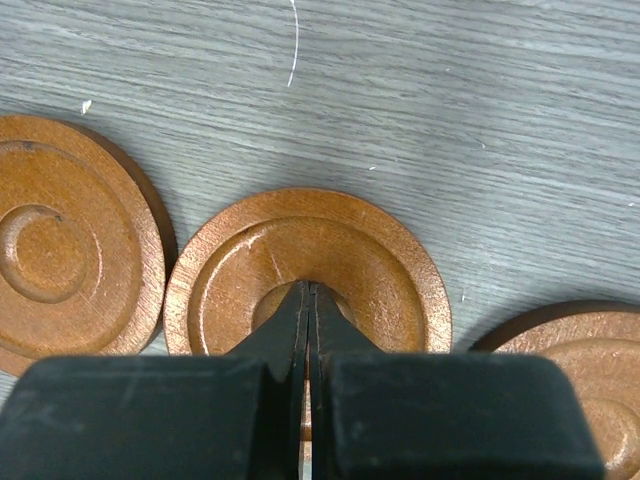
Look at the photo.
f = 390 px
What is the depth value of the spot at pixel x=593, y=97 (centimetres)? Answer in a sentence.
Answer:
The spot at pixel x=593, y=97 sits 13.0 cm from the camera.
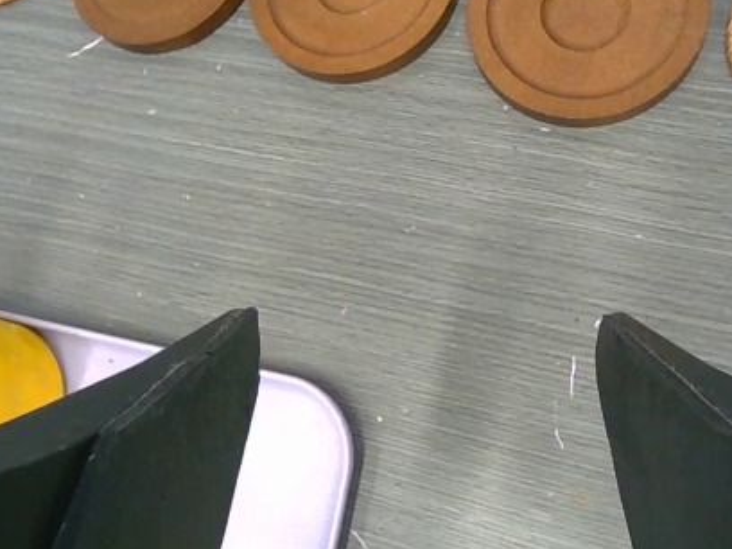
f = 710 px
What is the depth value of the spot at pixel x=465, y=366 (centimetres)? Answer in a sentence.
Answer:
The spot at pixel x=465, y=366 sits 30.5 cm from the camera.
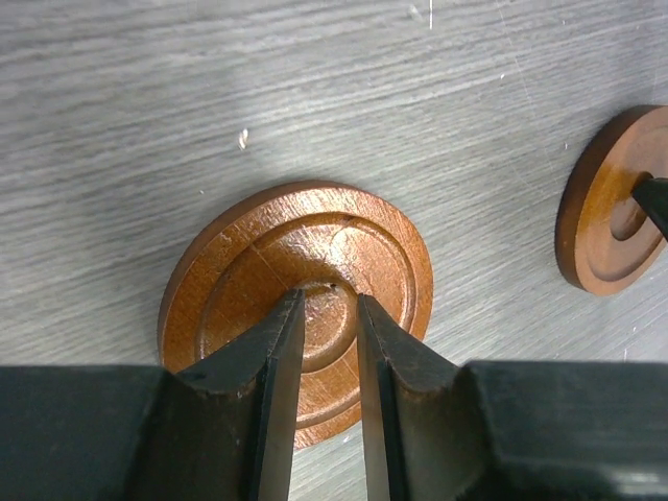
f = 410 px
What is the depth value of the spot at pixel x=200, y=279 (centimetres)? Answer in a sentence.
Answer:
The spot at pixel x=200, y=279 sits 12.7 cm from the camera.
